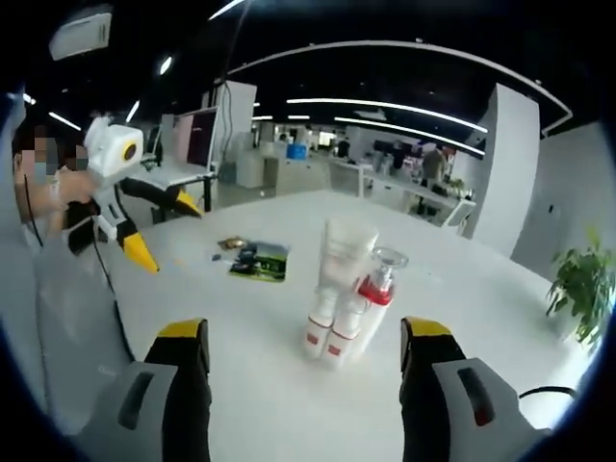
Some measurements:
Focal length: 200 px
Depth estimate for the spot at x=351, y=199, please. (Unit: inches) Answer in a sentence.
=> The range from the camera to the spot at x=351, y=199 is 44.8 inches.
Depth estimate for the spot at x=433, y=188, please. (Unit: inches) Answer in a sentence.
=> The range from the camera to the spot at x=433, y=188 is 103.7 inches.
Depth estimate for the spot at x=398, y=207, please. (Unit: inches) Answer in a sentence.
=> The range from the camera to the spot at x=398, y=207 is 88.1 inches.
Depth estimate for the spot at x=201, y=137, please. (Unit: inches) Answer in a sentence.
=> The range from the camera to the spot at x=201, y=137 is 25.1 inches.
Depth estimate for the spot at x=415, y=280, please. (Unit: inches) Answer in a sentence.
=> The range from the camera to the spot at x=415, y=280 is 17.6 inches.
